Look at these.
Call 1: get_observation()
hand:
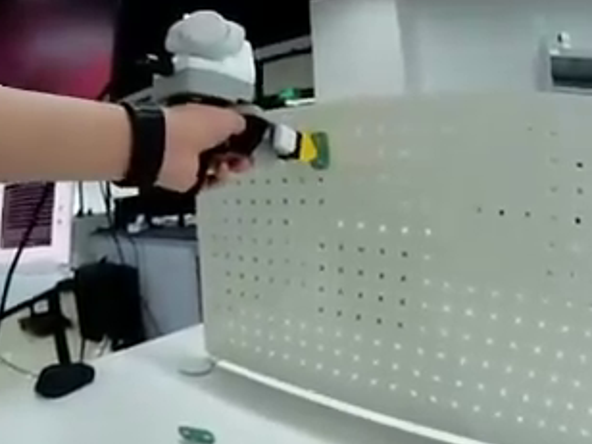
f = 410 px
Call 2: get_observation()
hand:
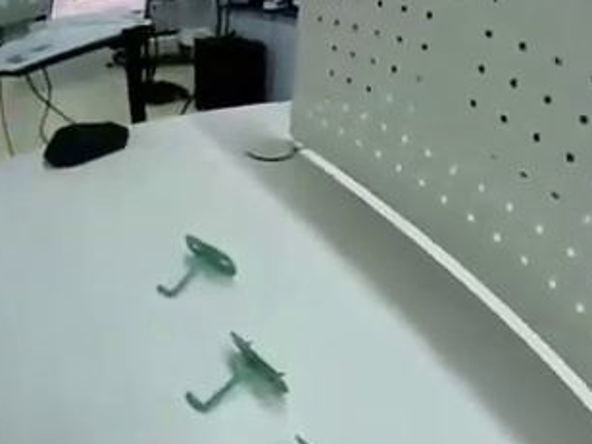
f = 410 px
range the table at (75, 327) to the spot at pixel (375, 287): 20 cm
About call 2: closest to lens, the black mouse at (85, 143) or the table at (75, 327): the table
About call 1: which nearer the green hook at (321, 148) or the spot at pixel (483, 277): the spot at pixel (483, 277)
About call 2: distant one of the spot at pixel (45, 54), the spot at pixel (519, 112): the spot at pixel (45, 54)
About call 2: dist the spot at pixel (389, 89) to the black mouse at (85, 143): 31 cm
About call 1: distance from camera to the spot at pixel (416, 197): 40 cm
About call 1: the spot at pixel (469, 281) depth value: 38 cm
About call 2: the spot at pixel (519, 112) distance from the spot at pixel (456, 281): 14 cm
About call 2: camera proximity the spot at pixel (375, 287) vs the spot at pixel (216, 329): the spot at pixel (216, 329)
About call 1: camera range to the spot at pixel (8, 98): 19 cm
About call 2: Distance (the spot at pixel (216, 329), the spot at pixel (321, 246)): 11 cm
